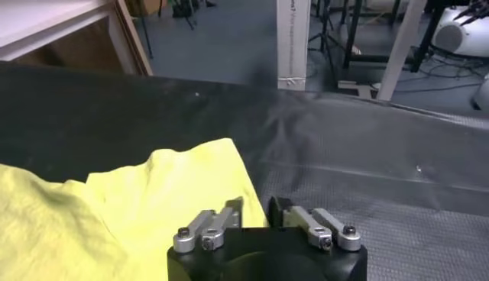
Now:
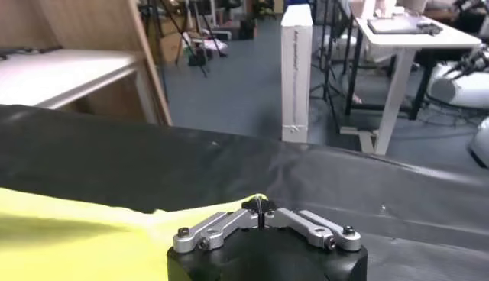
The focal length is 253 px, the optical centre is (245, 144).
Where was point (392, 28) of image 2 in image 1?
out of view
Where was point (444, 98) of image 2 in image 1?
[449, 48]
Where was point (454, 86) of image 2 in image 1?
[462, 33]
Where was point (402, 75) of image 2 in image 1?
[413, 18]
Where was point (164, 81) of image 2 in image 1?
[147, 34]
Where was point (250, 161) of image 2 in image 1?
[243, 114]
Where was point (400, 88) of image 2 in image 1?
[410, 34]
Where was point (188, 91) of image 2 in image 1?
[174, 45]
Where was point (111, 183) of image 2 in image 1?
[64, 147]
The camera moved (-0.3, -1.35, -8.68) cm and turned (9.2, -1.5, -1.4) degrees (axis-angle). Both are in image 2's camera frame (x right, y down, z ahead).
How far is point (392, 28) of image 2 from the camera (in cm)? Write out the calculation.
Match in image 1: out of view, so can't triangulate
Depth ≈ 108.7 cm
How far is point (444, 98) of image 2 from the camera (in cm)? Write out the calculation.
Match in image 1: (449, 48)
Lens distortion: small
With the camera's turn undone = (449, 48) rotated by (-9.2, 1.5, 1.4) degrees = (452, 96)
Disparity in x = 452 - 444 = 8 px, too small to triangulate
Depth ≈ 209.1 cm
